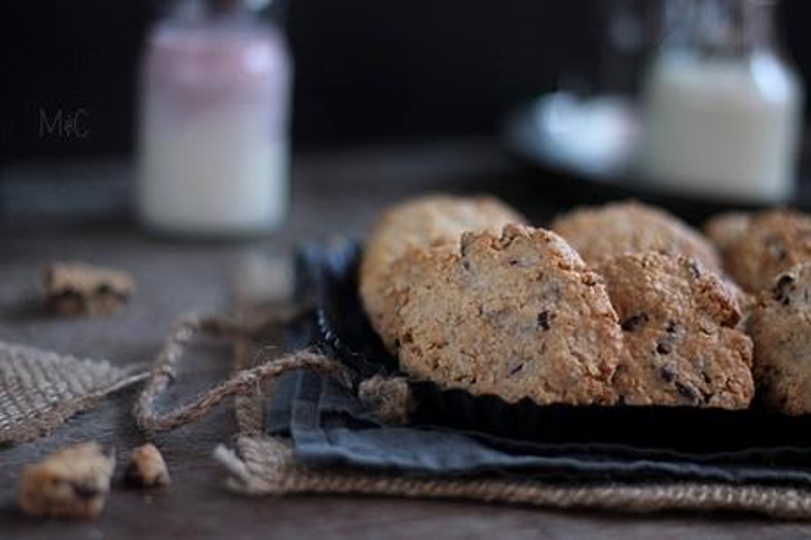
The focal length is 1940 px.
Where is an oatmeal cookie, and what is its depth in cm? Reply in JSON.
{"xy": [512, 320], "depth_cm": 57.6}
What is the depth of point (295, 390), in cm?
60.5
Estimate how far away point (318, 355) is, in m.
0.60
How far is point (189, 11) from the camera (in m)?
0.81
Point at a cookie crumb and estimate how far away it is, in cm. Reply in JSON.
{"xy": [67, 482], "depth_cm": 53.2}
